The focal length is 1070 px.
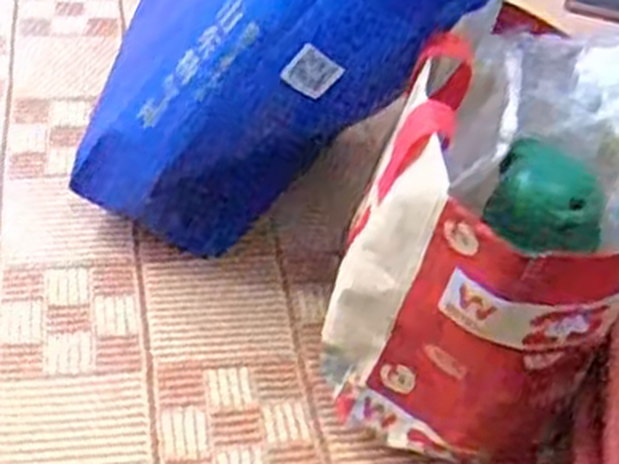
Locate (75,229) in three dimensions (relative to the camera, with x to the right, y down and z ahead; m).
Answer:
(-0.178, -0.002, 0.806)

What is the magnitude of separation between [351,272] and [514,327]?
11.5 cm

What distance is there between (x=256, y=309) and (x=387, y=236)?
0.614 feet

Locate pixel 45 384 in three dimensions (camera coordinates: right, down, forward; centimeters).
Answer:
(-17.5, 10.1, 70.6)

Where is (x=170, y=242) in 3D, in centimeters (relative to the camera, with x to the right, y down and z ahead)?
(-10.6, 0.8, 80.8)

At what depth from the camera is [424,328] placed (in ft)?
2.06

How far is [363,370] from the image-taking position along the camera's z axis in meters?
0.69

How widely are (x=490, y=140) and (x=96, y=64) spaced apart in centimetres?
46.0

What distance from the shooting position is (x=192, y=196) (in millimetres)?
782

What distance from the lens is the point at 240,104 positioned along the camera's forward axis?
71.7 cm

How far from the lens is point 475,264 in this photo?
0.57 metres

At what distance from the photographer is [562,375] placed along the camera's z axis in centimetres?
63.1

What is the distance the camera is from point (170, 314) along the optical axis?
2.509 ft

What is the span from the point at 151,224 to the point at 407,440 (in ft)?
0.82

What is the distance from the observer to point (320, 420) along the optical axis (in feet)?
2.31

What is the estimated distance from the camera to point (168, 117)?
73.7 cm
